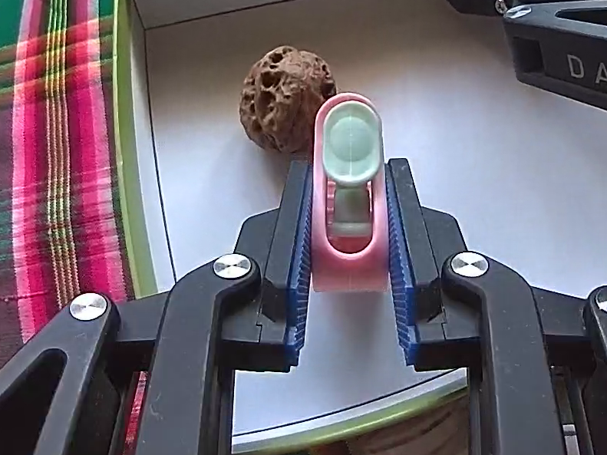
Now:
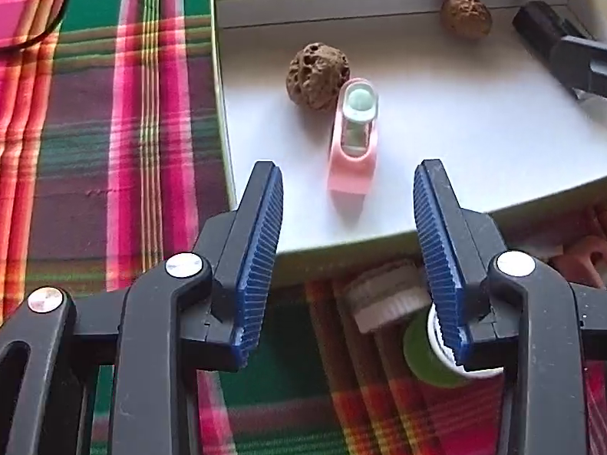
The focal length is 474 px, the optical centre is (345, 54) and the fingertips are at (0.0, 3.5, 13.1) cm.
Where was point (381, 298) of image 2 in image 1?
out of view
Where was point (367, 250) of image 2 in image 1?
[392, 413]
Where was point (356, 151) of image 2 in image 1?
[352, 236]
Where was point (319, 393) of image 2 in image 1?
out of view
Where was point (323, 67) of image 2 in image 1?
[292, 91]
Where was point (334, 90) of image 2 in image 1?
[311, 123]
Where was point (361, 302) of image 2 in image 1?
out of view
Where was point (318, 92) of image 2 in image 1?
[289, 130]
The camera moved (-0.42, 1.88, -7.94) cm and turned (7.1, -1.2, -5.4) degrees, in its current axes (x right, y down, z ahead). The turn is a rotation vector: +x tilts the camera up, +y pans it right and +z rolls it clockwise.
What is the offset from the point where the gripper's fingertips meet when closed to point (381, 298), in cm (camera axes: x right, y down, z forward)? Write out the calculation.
Same point in image 1: out of view, so can't triangulate
Estimated depth ≈ 13.7 cm
Right of the camera ≈ 1.1 cm
Down from the camera ≈ 7.8 cm
From the fingertips = (right, down, depth) - fingertips = (1.1, 7.8, 13.7) - (0.0, 3.5, 13.1) = (1.1, 4.3, 0.6) cm
Between the fingers? no
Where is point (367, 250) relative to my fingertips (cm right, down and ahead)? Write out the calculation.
Same point in image 1: (392, 413)
Lens distortion: too large to triangulate
Estimated depth ≈ 14.4 cm
Right of the camera ≈ 0.7 cm
Down from the camera ≈ 6.4 cm
From the fingertips = (right, down, depth) - fingertips = (0.7, 6.4, 14.4) - (0.0, 3.5, 13.1) = (0.7, 2.9, 1.3) cm
Between the fingers? no
